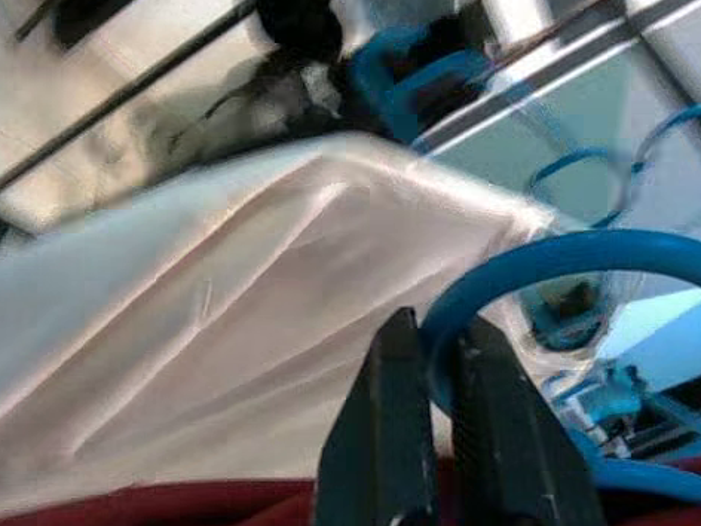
the spot at (x=342, y=494) camera distance ... 7.1 cm
the spot at (x=400, y=486) camera distance ... 6.9 cm
the spot at (x=434, y=338) camera distance ... 9.5 cm
the spot at (x=507, y=384) camera distance ... 8.3 cm
the spot at (x=361, y=436) camera distance ... 7.6 cm
